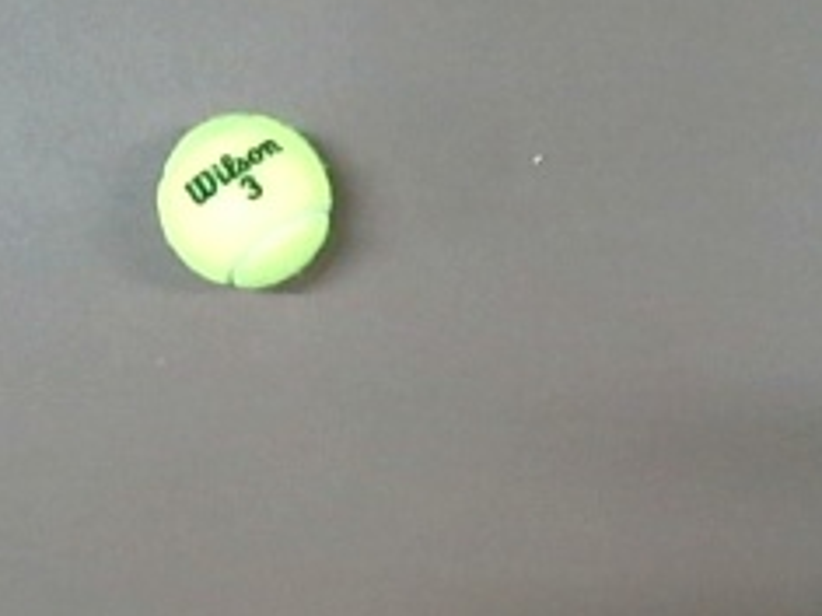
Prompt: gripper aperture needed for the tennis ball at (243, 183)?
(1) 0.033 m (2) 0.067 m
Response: (2) 0.067 m

